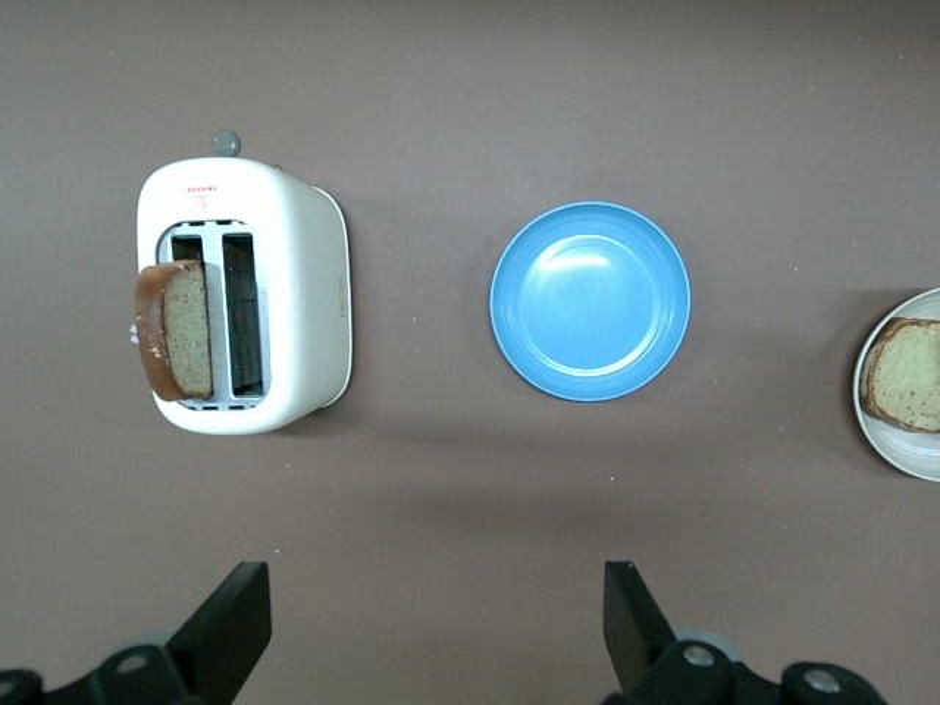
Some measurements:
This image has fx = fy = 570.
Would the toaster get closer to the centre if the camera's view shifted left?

Yes.

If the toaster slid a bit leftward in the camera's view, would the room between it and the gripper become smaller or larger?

Larger.

